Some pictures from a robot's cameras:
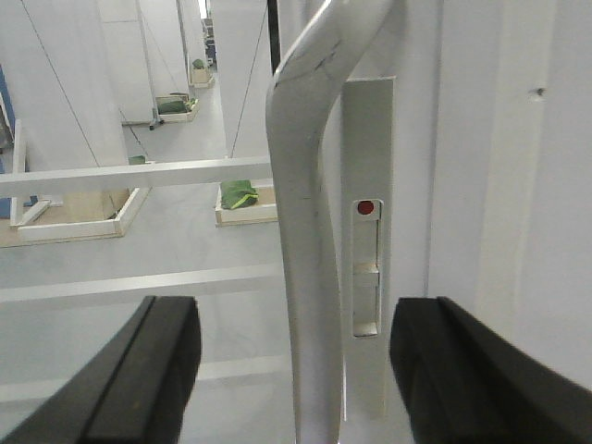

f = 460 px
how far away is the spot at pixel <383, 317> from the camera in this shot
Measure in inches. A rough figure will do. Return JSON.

{"estimate_in": 10}

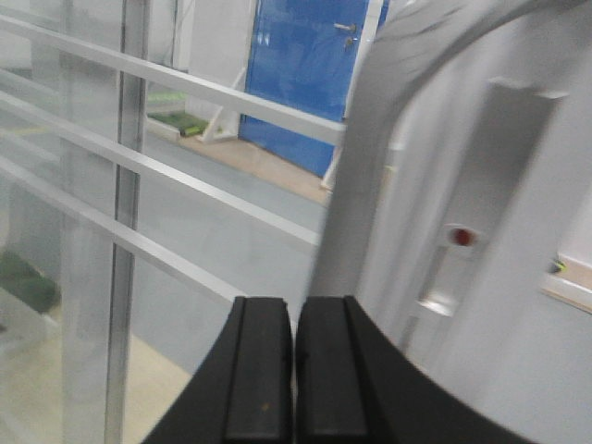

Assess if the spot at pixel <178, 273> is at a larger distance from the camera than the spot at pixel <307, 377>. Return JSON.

{"estimate": true}

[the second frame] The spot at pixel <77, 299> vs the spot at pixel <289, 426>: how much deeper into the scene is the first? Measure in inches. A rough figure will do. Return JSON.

{"estimate_in": 15}

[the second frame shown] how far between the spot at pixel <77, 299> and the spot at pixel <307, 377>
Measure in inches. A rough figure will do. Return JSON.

{"estimate_in": 17}

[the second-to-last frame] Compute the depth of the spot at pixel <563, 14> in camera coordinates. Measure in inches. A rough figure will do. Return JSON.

{"estimate_in": 9}

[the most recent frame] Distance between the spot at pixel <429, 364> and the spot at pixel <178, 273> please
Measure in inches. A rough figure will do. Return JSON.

{"estimate_in": 8}

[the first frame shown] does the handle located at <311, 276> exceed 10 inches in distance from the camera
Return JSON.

{"estimate": false}

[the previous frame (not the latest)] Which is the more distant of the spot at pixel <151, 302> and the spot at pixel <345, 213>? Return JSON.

{"estimate": "spot at pixel <345, 213>"}

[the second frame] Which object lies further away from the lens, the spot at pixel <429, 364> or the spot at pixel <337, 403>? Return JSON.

{"estimate": "spot at pixel <429, 364>"}

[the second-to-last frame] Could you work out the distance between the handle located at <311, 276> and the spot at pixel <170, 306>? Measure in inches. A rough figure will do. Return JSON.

{"estimate_in": 4}

